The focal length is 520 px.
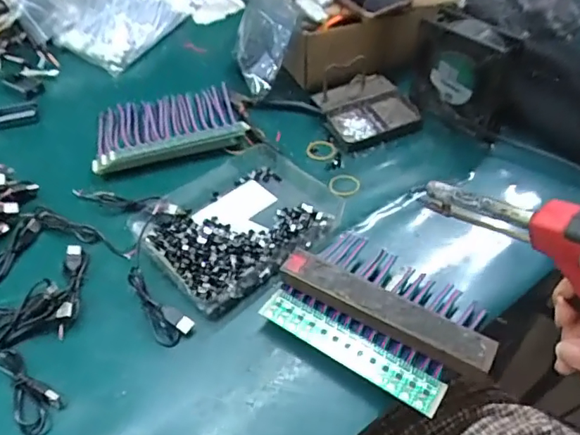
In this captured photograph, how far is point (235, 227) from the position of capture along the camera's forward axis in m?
0.549

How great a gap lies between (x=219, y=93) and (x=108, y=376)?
39.2cm

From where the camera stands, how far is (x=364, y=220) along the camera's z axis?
0.557 m

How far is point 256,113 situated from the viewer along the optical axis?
0.701m

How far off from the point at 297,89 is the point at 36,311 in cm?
43.0

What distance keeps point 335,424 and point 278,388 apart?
0.056 m

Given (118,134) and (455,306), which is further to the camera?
(118,134)

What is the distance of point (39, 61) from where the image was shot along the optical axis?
0.757 m

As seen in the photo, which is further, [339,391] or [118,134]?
[118,134]

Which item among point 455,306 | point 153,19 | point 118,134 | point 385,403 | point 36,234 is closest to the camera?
point 385,403

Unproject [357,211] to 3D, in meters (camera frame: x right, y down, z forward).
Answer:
(0.073, -0.006, 0.567)

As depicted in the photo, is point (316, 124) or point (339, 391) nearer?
point (339, 391)

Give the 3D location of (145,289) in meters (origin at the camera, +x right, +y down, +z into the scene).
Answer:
(-0.132, 0.066, 0.479)

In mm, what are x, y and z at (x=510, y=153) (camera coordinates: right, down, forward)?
(255, -74, 606)

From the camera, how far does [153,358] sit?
1.492 feet

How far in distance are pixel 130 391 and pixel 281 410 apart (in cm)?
12.7

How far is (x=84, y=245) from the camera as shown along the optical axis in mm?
539

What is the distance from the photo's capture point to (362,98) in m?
0.679

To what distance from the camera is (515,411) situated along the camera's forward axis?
517 mm

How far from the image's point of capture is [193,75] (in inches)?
33.53

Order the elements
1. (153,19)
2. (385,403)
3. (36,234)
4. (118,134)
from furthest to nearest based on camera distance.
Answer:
(153,19) → (118,134) → (36,234) → (385,403)

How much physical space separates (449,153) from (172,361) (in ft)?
1.329

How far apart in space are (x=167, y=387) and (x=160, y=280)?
0.109 meters
